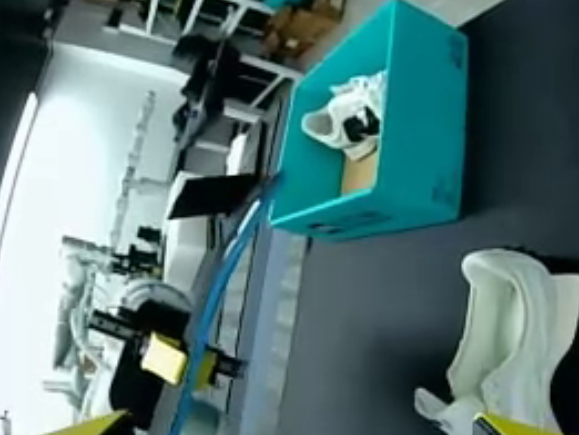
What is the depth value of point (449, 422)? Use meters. Roughly 0.32 m.
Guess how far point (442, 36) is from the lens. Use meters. Roughly 0.62 m.
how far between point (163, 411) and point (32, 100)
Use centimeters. Roughly 511 cm.
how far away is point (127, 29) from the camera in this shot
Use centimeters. Roughly 474 cm.
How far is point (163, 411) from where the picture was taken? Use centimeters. Roughly 28 cm.
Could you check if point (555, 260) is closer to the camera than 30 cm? No.
